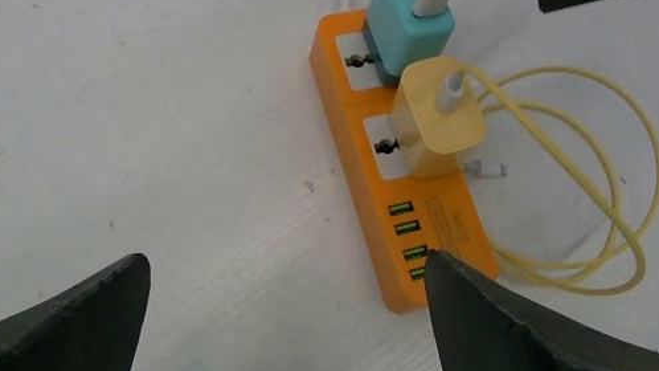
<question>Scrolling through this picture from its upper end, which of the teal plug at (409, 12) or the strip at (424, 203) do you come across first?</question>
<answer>the teal plug</answer>
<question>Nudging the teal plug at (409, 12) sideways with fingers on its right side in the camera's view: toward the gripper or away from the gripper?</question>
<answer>toward the gripper</answer>
